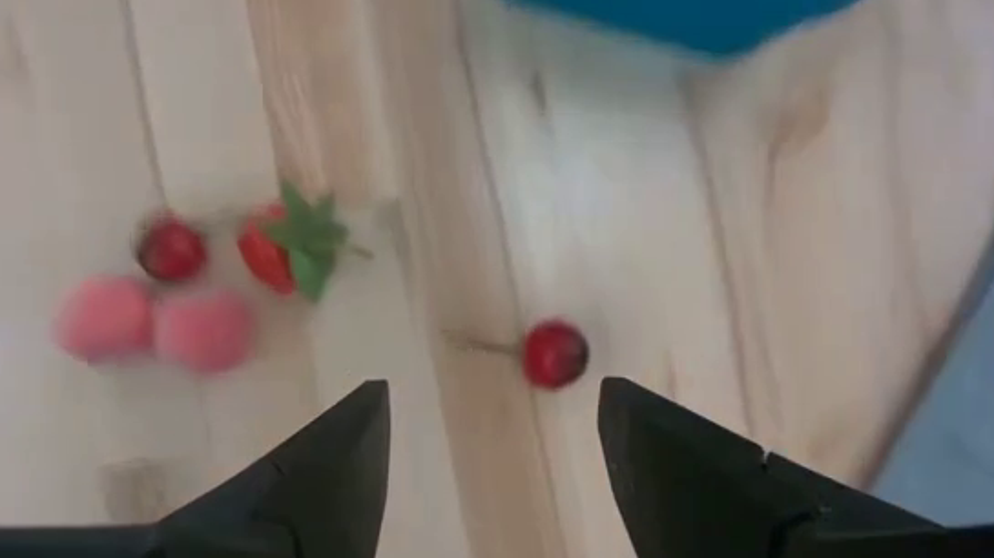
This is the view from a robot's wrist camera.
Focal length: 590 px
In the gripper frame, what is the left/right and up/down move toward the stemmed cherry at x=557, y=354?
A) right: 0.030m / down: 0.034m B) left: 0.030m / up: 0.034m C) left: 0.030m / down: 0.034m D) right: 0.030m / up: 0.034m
A) right: 0.030m / down: 0.034m

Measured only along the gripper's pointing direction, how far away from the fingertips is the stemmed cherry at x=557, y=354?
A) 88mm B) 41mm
A) 88mm

